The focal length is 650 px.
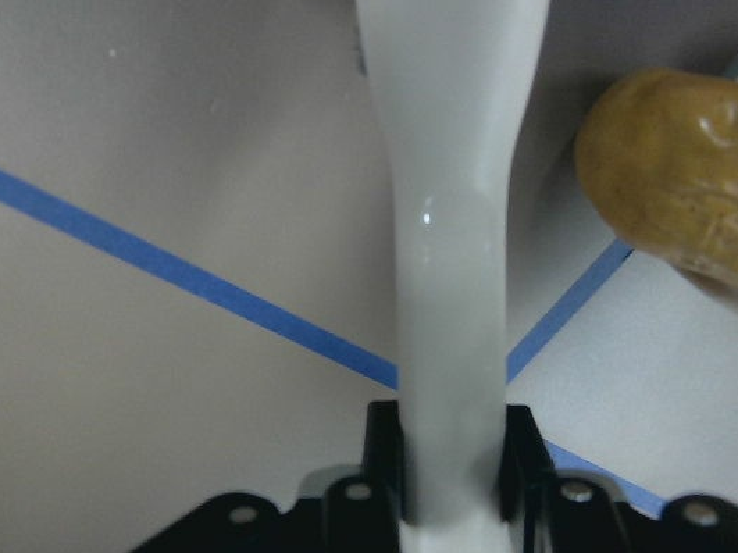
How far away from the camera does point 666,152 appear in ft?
0.533

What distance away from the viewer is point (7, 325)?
0.730 feet

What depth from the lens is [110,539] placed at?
27.6 cm

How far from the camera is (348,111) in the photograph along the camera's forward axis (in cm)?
19.9

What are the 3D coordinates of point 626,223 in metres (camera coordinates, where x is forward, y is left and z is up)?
(0.178, -0.072, 0.015)

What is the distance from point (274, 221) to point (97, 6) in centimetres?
7.7

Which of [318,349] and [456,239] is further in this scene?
[318,349]

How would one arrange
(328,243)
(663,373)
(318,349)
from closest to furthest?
(328,243) < (318,349) < (663,373)

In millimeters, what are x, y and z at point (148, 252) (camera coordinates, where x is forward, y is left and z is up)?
(215, 72, 8)

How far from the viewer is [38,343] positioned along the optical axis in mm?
227

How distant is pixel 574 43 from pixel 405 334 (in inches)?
4.53

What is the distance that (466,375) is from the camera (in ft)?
0.440

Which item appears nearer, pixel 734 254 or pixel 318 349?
pixel 734 254

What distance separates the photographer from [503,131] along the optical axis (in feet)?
0.425

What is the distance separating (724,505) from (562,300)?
0.144m

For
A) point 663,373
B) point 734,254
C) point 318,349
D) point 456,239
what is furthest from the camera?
point 663,373

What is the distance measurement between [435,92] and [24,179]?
13.8 centimetres

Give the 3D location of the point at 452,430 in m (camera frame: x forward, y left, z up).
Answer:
(0.136, -0.018, -0.032)

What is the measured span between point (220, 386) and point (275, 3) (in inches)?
5.32

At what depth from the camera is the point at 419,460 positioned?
0.456 ft

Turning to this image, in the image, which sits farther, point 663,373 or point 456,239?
point 663,373

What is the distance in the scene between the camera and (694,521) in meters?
0.098

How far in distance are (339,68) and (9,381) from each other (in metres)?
0.158
